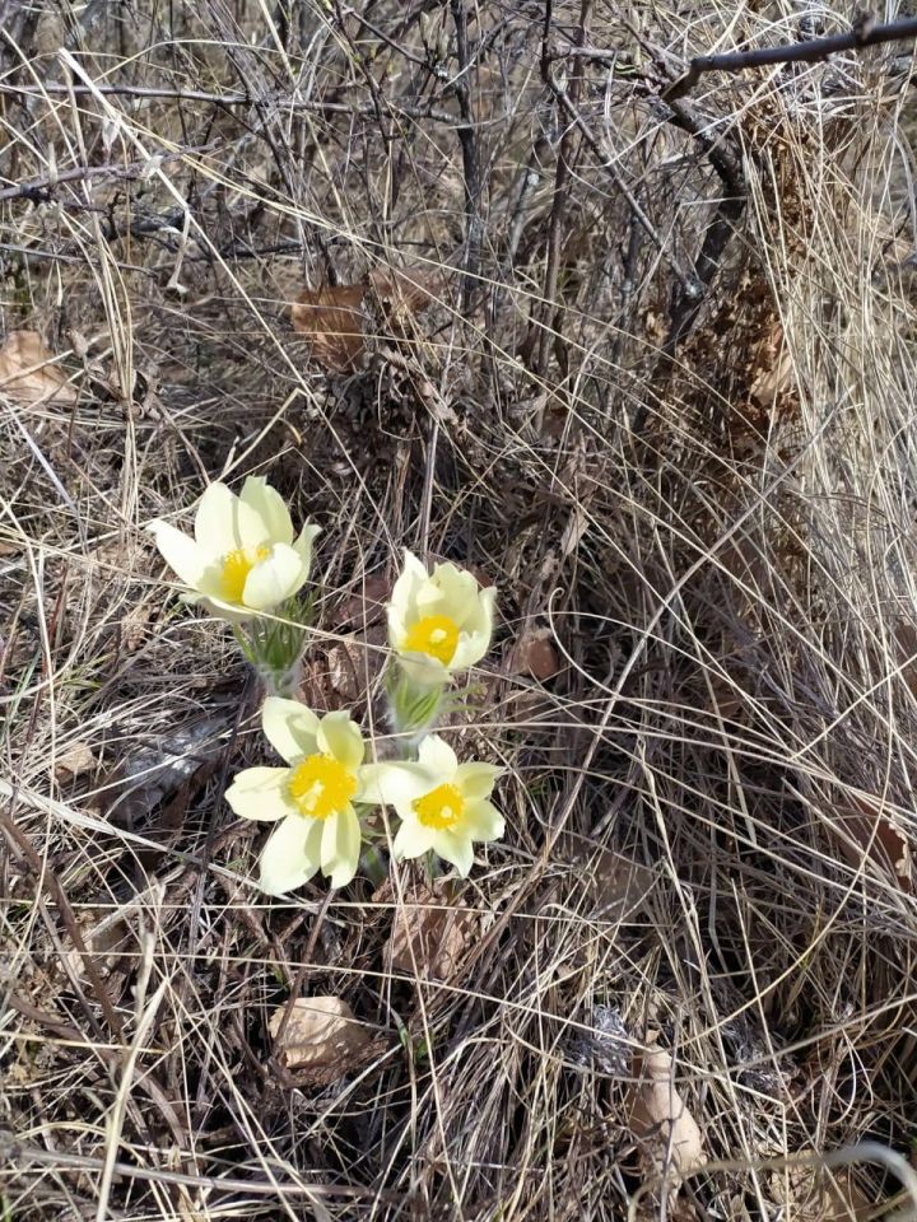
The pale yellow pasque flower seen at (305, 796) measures 5.7 cm across.
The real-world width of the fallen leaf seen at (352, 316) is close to 3.6 cm.
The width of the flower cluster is 10.5 cm.
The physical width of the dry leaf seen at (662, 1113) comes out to 2.0 cm.
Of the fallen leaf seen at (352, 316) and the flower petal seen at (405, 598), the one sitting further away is the fallen leaf.
